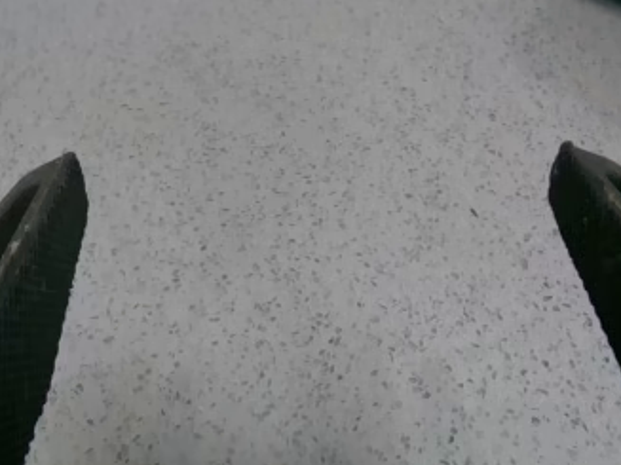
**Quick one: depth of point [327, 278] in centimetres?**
Approximately 32.3 cm

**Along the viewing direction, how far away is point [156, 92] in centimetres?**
Approximately 42.4 cm

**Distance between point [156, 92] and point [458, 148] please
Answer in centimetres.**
Approximately 21.0 cm

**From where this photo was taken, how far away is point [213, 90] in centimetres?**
Approximately 42.6 cm

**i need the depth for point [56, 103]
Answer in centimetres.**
Approximately 41.3 cm

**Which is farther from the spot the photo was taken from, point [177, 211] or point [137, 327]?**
Point [177, 211]

